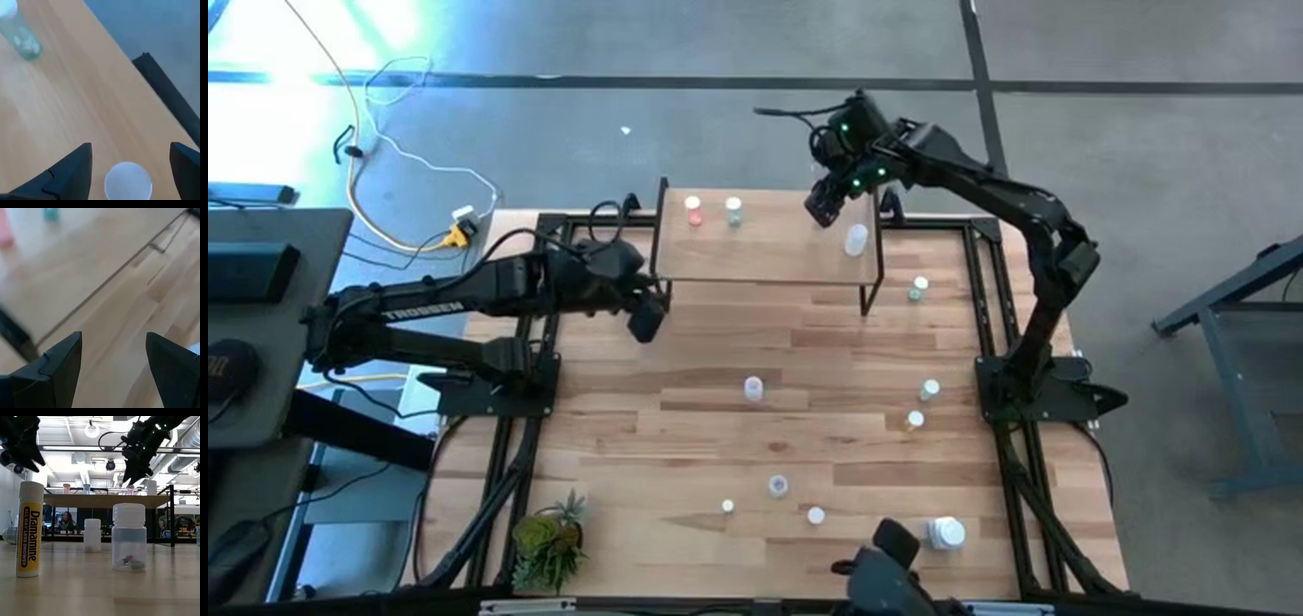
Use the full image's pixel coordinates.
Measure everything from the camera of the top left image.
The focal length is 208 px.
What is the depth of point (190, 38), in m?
1.327
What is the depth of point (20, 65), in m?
0.208
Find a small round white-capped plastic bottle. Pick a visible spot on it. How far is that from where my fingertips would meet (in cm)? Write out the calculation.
Where the fingertips would meet: pixel (135, 150), depth ~ 10.9 cm
Small round white-capped plastic bottle: pixel (127, 185), depth ~ 11.2 cm
Ahead = object depth - fingertip depth = 11.2 - 10.9 = 0.3 cm
Right of the fingertips ~ -0.4 cm
Down from the fingertips ~ 2.0 cm
Total distance = sqrt(ahead**2 + right**2 + down**2) = sqrt(0.3**2 + (-0.4)**2 + 2.0**2) = 2.1 cm
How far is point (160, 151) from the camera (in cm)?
17.9
